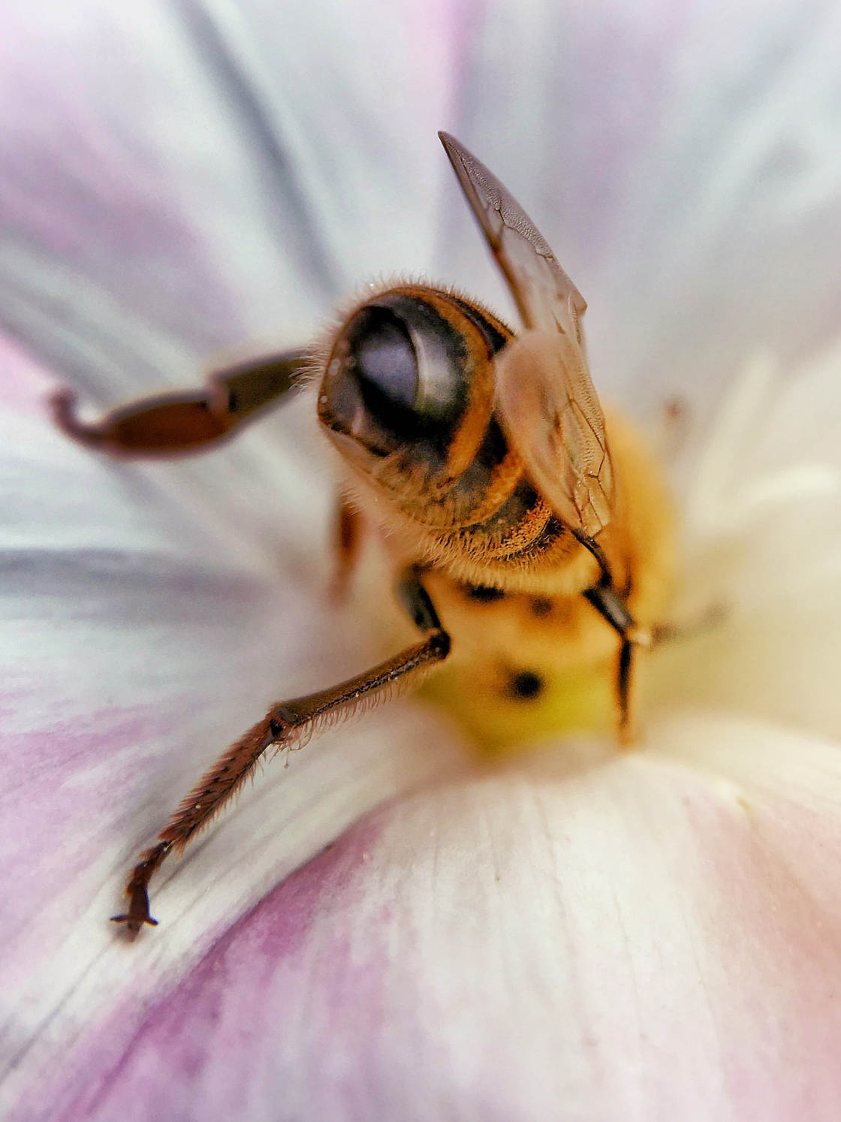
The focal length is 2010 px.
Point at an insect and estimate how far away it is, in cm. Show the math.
Position in the image: (452, 503)
Opposite edges: (149, 924), (513, 200)
Span in pixels = √((513 - 149)² + (924 - 200)²) = 810 px
True span ≈ 1.5 cm
Distance from the camera = focal length · true span / span in pixels = 2010 · 1.5 / 810 = 3.7 cm
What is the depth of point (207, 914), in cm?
3.9
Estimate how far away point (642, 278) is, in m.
0.052
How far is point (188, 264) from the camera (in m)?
0.050
